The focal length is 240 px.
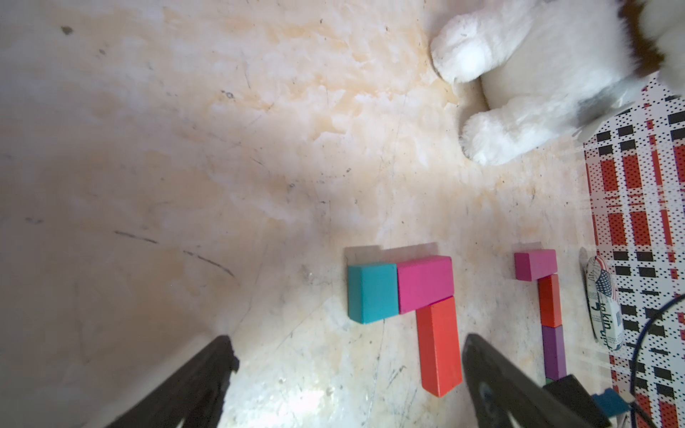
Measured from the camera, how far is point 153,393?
6.6 cm

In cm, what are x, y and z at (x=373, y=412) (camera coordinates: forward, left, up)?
(15.1, -1.8, -11.8)

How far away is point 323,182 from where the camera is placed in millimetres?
145

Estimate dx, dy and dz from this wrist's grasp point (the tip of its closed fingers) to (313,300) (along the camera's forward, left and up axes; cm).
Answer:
(3.9, 1.8, 0.4)

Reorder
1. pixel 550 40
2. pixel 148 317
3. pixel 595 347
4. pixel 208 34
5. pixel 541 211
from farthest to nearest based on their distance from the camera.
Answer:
pixel 595 347, pixel 541 211, pixel 550 40, pixel 208 34, pixel 148 317

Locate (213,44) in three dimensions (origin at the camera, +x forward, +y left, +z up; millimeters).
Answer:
(117, 64, 77)

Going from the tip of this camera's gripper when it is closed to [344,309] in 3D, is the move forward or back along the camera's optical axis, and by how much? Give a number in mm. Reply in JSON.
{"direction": "forward", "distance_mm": 50}

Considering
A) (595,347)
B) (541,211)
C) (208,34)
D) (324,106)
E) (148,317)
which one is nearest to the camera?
(148,317)

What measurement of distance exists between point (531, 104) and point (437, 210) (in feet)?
0.376

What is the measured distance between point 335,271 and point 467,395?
17.1 centimetres

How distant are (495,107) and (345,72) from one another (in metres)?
0.183

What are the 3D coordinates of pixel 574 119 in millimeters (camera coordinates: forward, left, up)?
(191, -183, 69)

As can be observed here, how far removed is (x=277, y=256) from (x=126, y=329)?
62 mm

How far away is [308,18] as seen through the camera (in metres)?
0.150

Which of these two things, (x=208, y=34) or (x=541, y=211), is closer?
(x=208, y=34)

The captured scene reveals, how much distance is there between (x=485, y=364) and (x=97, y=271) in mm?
141

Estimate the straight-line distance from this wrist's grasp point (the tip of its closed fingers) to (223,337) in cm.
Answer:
4.7

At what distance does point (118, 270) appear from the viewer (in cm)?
9.1

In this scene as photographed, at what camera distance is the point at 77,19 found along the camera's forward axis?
9.1cm

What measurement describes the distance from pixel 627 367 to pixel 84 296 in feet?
2.868

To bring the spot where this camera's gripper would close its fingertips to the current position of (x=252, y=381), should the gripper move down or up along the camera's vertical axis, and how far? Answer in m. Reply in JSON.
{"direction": "down", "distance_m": 0.025}

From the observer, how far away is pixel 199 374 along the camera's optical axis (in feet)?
0.246

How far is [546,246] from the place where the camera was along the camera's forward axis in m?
0.344

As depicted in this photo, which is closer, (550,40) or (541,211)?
(550,40)

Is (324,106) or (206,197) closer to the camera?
(206,197)

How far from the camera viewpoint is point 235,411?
0.108 m

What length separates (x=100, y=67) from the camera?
9.3 cm
